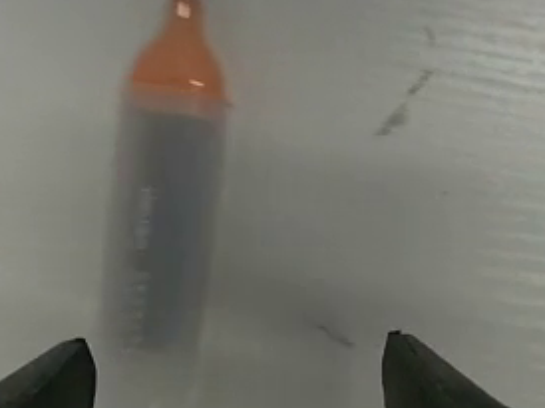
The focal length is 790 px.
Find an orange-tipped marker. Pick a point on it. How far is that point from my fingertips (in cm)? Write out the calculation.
Where the fingertips would meet: at (237, 354), depth ≈ 14.9 cm
Orange-tipped marker: at (174, 98), depth ≈ 17.7 cm
Forward = object depth - fingertip depth = 17.7 - 14.9 = 2.8 cm
Right of the fingertips ≈ -1.5 cm
Down from the fingertips ≈ -5.4 cm
Distance = √(forward² + right² + down²) = √(2.8² + (-1.5)² + (-5.4)²) = 6.3 cm
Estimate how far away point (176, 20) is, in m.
0.17
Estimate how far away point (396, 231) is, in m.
0.17
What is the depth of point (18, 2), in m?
0.18
